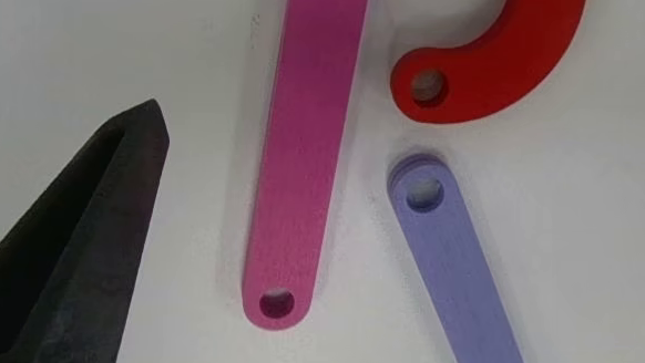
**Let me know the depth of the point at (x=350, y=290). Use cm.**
About 20.0 centimeters.

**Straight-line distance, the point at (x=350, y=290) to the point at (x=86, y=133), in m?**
About 0.080 meters.

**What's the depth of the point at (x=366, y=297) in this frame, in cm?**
About 20.1 centimeters.

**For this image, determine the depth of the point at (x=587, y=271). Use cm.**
About 20.8 centimeters.

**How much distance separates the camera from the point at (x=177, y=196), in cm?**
About 18.4 centimeters.

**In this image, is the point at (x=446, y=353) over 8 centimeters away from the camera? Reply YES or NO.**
YES.

